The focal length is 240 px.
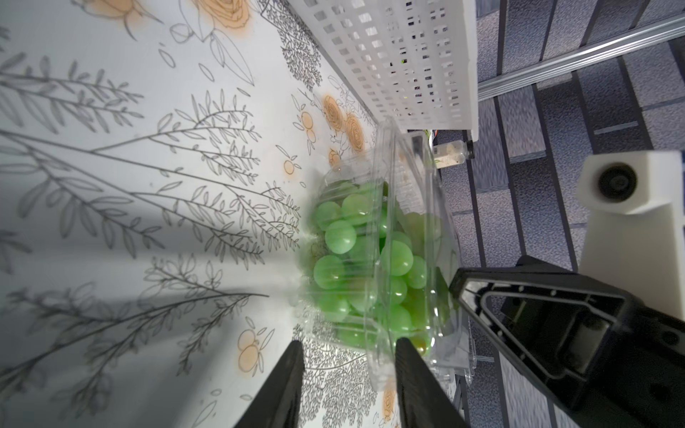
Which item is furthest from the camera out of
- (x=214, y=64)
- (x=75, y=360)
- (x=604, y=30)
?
(x=604, y=30)

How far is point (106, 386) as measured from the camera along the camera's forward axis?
0.217ft

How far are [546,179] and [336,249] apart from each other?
0.695 m

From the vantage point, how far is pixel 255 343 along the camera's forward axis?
0.357 feet

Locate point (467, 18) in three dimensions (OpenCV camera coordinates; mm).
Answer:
(64, -96, 127)

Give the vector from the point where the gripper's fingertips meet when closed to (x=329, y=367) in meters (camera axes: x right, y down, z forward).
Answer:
(-0.011, 0.043, 0.059)

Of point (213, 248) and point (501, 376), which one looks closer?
point (213, 248)

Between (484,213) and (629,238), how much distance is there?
0.571 metres

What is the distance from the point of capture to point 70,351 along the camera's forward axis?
0.202 feet

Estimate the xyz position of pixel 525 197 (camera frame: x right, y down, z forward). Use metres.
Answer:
(0.460, -0.037, 0.617)

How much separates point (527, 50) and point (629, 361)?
73.1 centimetres

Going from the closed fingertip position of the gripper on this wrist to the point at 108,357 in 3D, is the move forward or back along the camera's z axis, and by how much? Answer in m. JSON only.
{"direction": "back", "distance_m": 0.028}

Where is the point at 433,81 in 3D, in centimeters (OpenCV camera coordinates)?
(6.9, -9.6, 19.0)

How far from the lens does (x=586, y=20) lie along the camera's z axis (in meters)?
0.533

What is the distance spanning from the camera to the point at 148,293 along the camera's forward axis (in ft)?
0.252

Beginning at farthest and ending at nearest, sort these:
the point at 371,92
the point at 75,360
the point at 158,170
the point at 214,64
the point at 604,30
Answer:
the point at 604,30 > the point at 371,92 > the point at 214,64 > the point at 158,170 > the point at 75,360

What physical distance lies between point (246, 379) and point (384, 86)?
0.717ft

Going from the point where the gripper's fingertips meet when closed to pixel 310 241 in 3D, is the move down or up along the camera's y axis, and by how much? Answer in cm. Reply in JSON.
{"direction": "up", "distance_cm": 3.3}

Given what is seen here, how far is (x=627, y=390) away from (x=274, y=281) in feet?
0.563

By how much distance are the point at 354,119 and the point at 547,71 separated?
0.697 m

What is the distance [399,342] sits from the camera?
0.090 meters

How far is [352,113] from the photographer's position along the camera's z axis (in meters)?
0.237

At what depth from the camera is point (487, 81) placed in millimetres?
683

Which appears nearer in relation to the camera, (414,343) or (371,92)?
(414,343)

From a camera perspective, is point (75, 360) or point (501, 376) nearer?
point (75, 360)

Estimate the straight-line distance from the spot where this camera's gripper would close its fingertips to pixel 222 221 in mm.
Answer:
71

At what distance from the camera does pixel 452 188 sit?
2.330 feet
